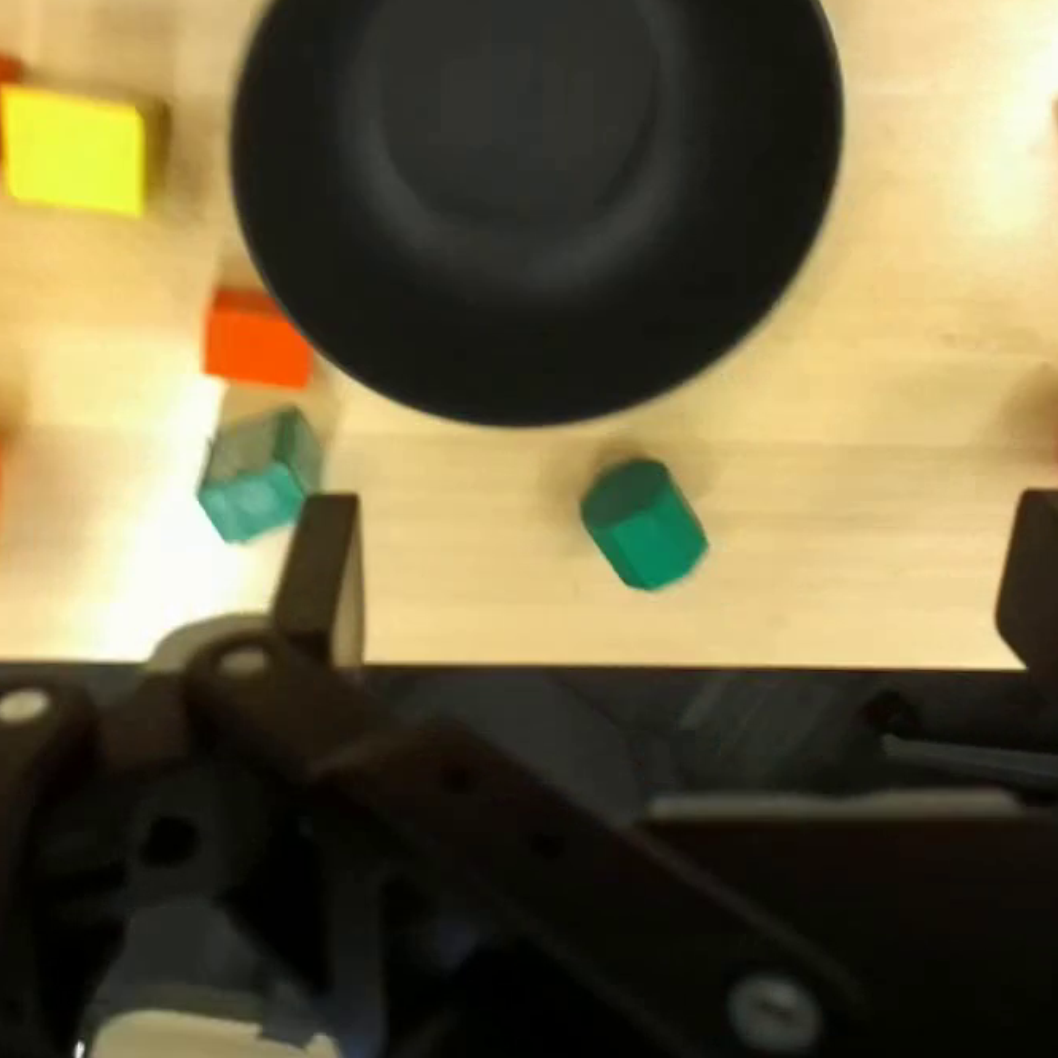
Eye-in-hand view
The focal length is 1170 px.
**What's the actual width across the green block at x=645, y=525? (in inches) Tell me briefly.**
1.5 inches or so.

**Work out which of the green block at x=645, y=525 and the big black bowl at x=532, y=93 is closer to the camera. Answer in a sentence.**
It looks like the big black bowl is nearer.

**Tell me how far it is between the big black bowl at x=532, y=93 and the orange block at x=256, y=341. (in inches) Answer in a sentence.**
I get 4.9 inches.

